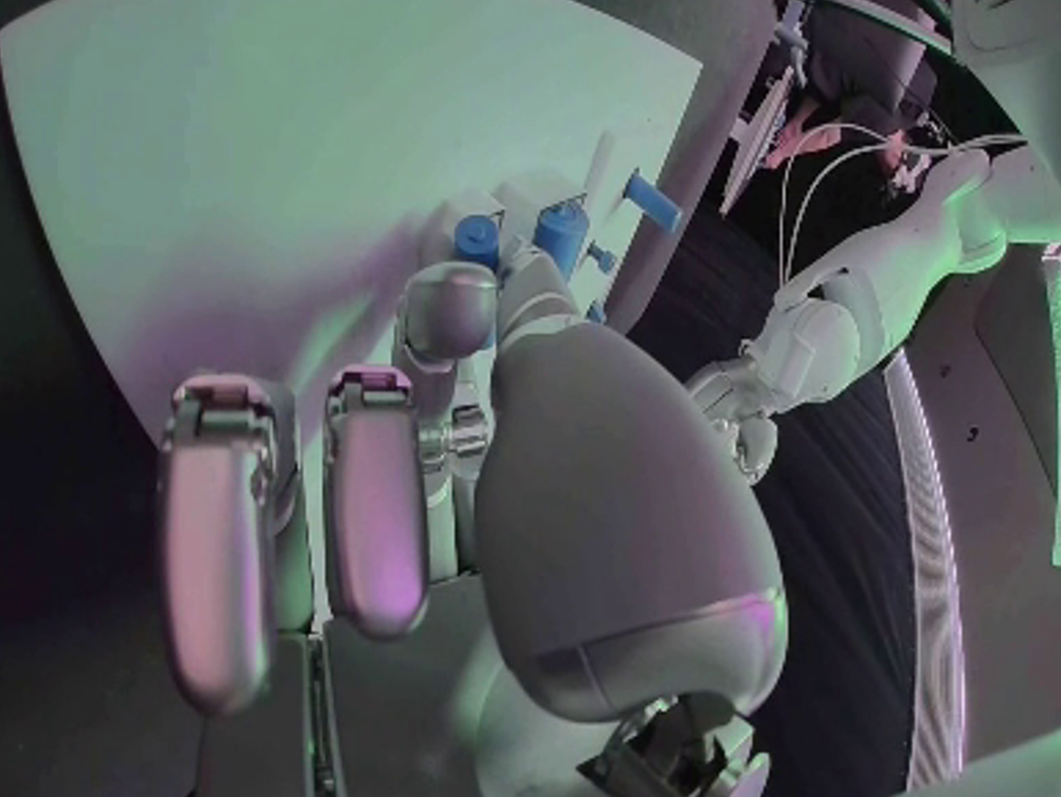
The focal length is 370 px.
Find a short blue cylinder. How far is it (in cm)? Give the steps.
Pixel: (560, 230)
Edges: (535, 229), (583, 244)
Apparent size = sqrt((583 - 535)^2 + (244 - 229)^2) = 50 px
True size ≈ 2.2 cm
Depth = focal length * true size / apparent size = 370 * 2.2 / 50 = 16.3 cm
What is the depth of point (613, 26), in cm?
14.2
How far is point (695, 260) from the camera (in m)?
1.90
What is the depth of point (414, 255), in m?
0.13
